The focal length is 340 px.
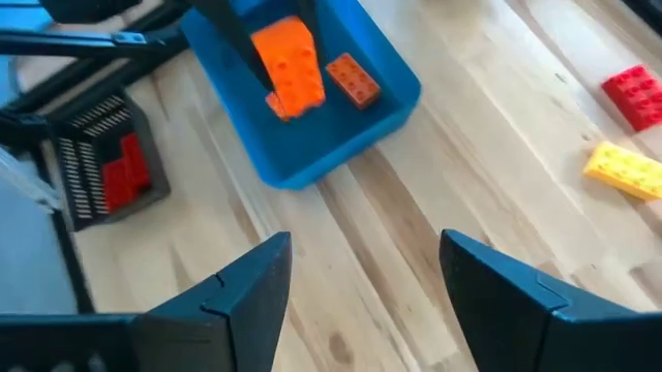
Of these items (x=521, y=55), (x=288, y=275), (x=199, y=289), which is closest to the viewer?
(x=199, y=289)

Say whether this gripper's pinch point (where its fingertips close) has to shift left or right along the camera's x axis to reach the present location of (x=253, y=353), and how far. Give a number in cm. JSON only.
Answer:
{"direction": "left", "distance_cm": 2.9}

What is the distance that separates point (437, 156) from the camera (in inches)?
14.96

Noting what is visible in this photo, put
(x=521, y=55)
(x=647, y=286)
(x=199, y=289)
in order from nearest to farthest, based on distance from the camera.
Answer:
(x=199, y=289)
(x=647, y=286)
(x=521, y=55)

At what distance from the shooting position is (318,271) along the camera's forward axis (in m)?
0.38

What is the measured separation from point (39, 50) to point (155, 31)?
0.420 ft

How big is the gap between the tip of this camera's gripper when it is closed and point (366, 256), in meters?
0.27

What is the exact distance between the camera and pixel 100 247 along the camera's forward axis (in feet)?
1.41

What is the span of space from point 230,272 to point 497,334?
0.06 metres

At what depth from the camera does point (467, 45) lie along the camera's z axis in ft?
1.32

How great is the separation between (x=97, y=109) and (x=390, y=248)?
1.373 feet

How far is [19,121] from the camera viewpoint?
44.1 centimetres

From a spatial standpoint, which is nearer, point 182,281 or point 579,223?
point 579,223

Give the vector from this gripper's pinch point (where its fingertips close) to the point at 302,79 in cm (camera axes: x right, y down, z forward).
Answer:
(-3.4, -9.0, 11.3)

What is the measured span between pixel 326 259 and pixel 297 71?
22.5 cm

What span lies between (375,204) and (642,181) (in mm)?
258

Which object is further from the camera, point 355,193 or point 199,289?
point 355,193

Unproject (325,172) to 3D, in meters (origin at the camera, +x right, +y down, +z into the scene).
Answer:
(-0.015, -0.017, 0.385)

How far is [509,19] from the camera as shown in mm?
399

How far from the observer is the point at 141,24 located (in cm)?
47.0

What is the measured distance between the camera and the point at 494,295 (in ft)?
0.25

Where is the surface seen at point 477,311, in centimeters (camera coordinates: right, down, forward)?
(3.5, 3.1, 8.3)

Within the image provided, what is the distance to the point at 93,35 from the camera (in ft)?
1.33

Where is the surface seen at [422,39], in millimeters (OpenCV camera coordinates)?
(104, -182, 413)

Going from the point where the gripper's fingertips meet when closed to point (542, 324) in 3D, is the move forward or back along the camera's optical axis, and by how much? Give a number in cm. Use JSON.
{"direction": "back", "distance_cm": 4.8}

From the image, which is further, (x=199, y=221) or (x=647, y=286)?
(x=199, y=221)

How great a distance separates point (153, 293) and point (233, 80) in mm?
287
